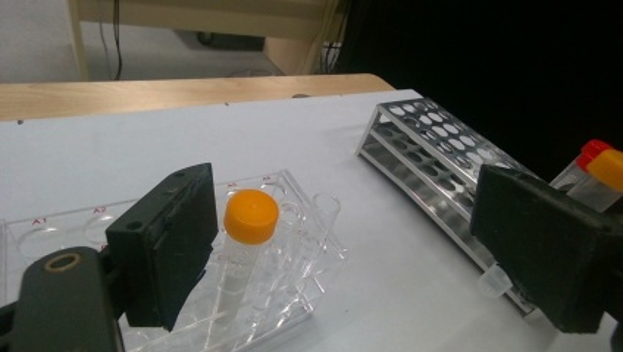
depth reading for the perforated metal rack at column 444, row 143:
0.33 m
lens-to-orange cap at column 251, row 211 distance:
0.12 m
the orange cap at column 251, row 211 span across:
0.02 m
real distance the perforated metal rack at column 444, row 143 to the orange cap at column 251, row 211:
0.27 m
